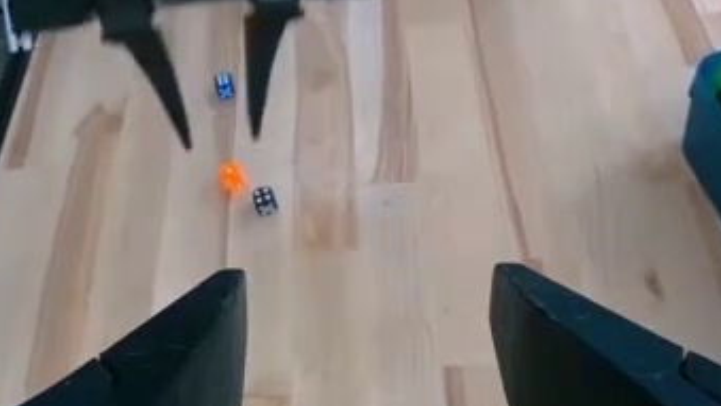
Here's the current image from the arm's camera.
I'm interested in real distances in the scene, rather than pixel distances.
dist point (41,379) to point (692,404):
42.4 centimetres
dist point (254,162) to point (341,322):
13.9 centimetres
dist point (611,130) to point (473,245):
13.1 centimetres
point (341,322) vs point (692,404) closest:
Point (692,404)
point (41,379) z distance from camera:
41.3 centimetres
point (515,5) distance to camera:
55.6 centimetres
